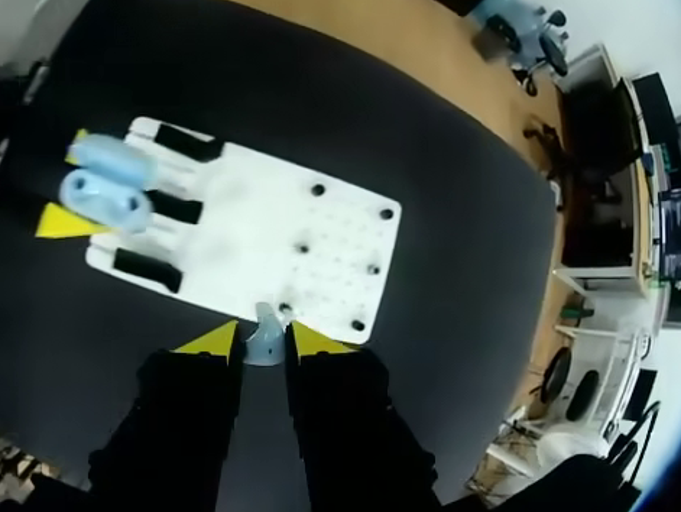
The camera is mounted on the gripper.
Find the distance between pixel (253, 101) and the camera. Close to 0.279 m.
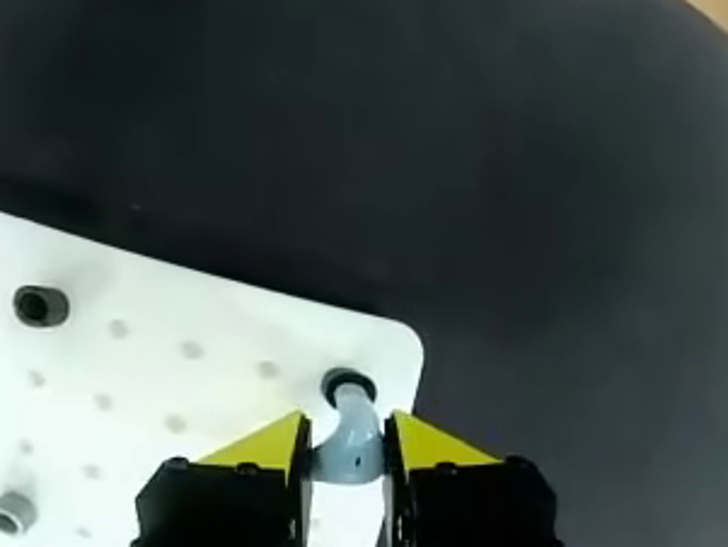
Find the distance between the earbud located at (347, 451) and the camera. Close to 0.095 m.
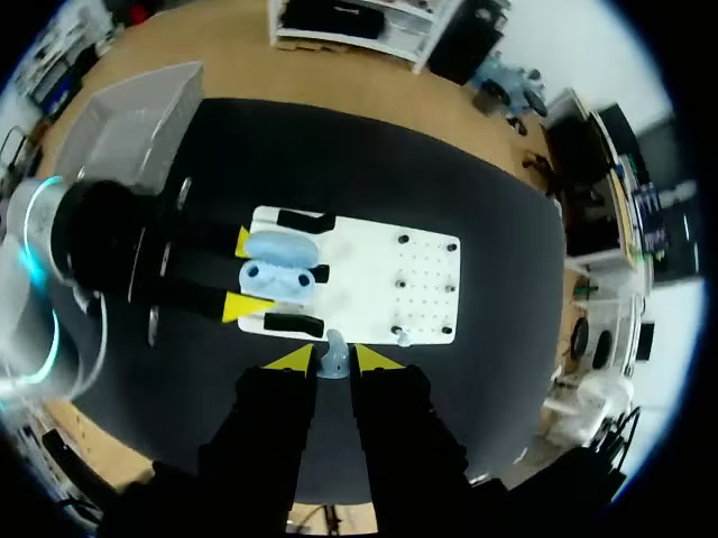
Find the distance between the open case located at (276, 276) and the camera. Close to 0.147 m.
